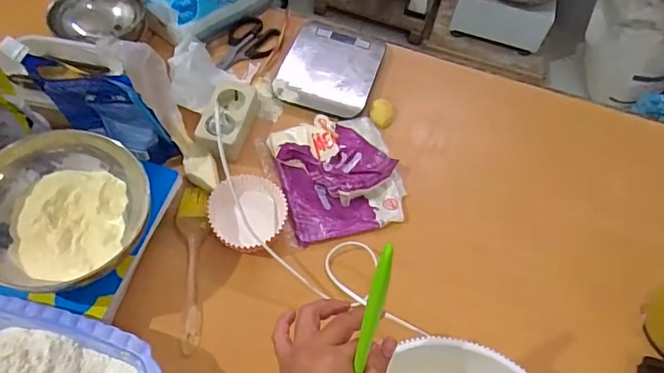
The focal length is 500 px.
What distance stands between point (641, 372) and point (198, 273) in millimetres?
508

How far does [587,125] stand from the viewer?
0.69m

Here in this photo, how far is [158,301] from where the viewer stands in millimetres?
553

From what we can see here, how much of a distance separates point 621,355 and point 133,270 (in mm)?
571

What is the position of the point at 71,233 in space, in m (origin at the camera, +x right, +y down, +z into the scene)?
(-0.272, 0.050, 0.517)

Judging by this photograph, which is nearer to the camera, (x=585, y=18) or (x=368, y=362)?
(x=368, y=362)

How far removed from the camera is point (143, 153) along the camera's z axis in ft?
2.02

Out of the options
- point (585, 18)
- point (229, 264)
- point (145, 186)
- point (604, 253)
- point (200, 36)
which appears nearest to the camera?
point (145, 186)

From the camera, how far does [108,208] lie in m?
0.54

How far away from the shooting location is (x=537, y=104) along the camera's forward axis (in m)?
0.73

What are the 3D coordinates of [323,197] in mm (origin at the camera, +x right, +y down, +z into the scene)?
(-11, 14, 637)

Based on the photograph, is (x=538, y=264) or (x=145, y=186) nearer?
(x=145, y=186)

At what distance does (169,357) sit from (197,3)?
484mm

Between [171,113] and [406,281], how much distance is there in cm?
42.3

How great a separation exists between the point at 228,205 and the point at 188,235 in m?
0.06

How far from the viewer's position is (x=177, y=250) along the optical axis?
1.910ft

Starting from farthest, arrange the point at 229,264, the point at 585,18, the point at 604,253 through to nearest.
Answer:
1. the point at 585,18
2. the point at 604,253
3. the point at 229,264

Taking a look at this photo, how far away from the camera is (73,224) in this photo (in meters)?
0.53

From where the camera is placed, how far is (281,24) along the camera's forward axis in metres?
0.80

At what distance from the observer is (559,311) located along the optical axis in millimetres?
661

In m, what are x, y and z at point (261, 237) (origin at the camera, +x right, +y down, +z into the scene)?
(-0.083, 0.060, 0.585)

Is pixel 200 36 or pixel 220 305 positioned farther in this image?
pixel 200 36

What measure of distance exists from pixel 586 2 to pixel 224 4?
1.45 meters
